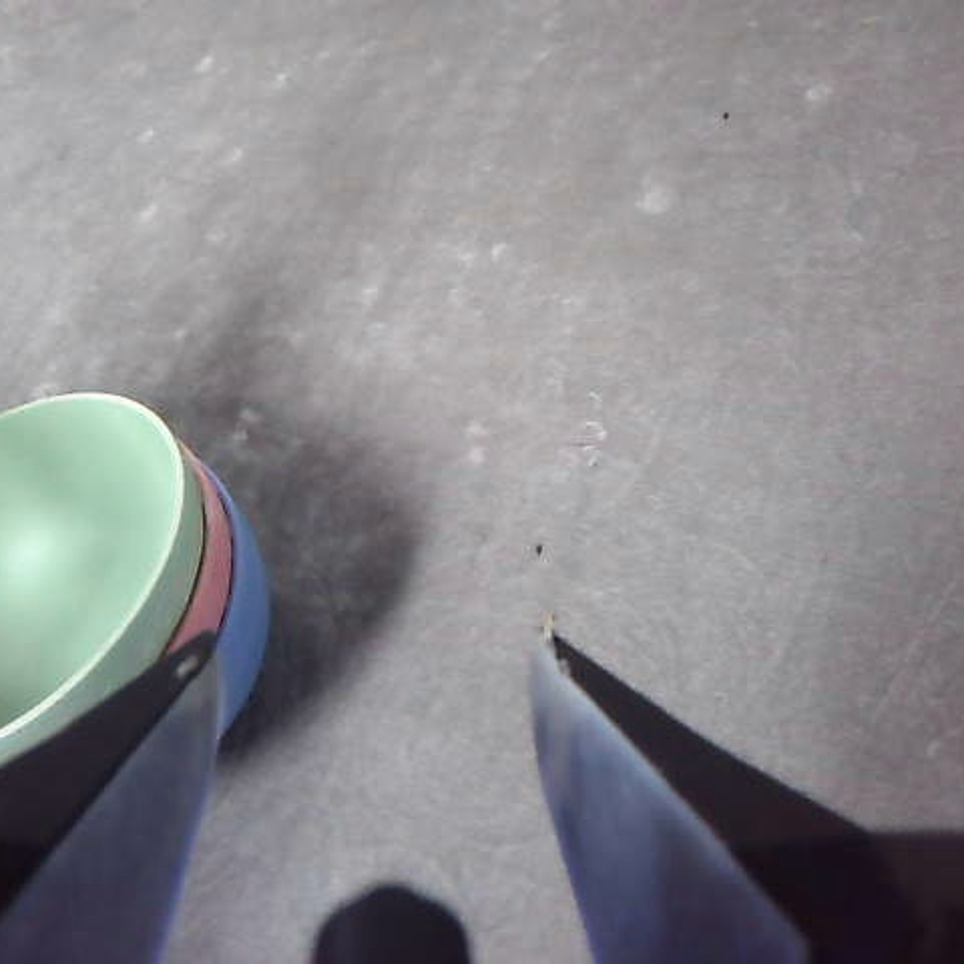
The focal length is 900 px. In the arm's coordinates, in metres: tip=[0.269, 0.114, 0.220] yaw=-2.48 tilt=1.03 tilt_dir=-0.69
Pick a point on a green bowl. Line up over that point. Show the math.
Green bowl: pixel (3, 583)
Where the gripper would land: (589, 917)
Offset right in the picture ≈ -0.215 m
Offset up in the picture ≈ 0.128 m
Picture right, in the arm's axes = (cos(yaw), sin(yaw)) = (cos(-2.48), sin(-2.48)) = (-0.789, -0.614)
Picture up, in the arm's axes = (-sin(yaw), cos(yaw)) = (0.614, -0.789)
Move = offset right × picture right + offset up × picture up = -0.215 × (-0.789, -0.614) + 0.128 × (0.614, -0.789) = (0.248, 0.031) m
Target = tip + move = (0.269, 0.114) + (0.248, 0.031) = (0.517, 0.145) m
Distance to move = √(0.248² + 0.031²) = 0.250 m
Lined up to begin with (within 0.02 m)? 0.250 ≥ 0.02, so no
